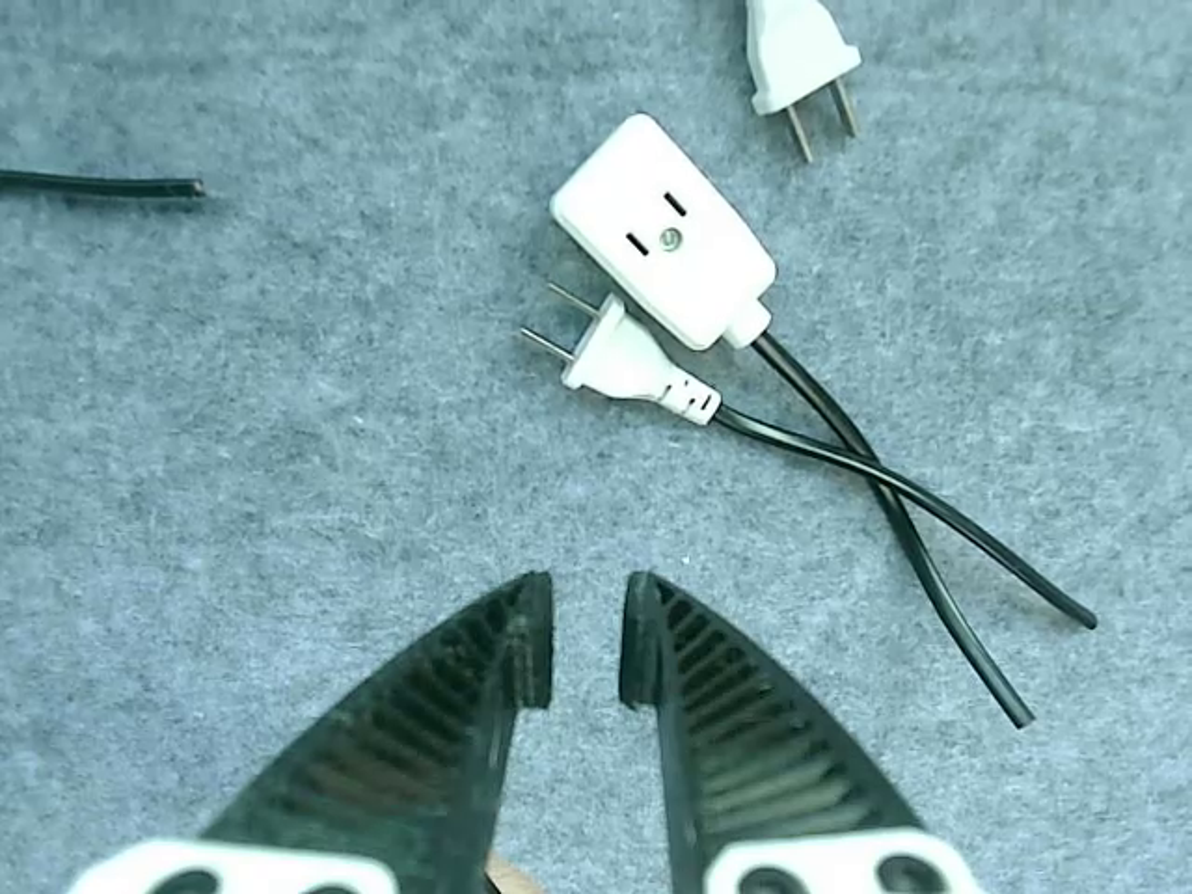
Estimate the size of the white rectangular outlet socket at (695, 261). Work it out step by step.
Real span ≈ 5.6 cm
Edges: (590, 156), (762, 328)
Span in the image = √((762 - 590)² + (328 - 156)²) = 243 px
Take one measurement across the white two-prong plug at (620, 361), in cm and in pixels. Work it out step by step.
Real span ≈ 1.9 cm
Edges: (593, 390), (648, 332)
Span in the image = √((648 - 593)² + (390 - 332)²) = 80 px
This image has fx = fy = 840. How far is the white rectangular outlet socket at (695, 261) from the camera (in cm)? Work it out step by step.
Distance from the camera = focal length × real span / span in the image = 840 × 5.6 / 243 = 19.4 cm
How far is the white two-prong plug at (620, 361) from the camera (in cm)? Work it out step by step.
Distance from the camera = focal length × real span / span in the image = 840 × 1.9 / 80 = 19.9 cm
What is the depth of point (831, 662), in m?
0.241
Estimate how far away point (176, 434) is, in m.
0.210
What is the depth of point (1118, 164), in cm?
21.3
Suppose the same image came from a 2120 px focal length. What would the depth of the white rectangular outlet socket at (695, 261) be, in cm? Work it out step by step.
Distance from the camera = focal length × real span / span in the image = 2120 × 5.6 / 243 = 48.9 cm
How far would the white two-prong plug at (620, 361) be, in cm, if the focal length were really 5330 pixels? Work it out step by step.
Distance from the camera = focal length × real span / span in the image = 5330 × 1.9 / 80 = 126.6 cm
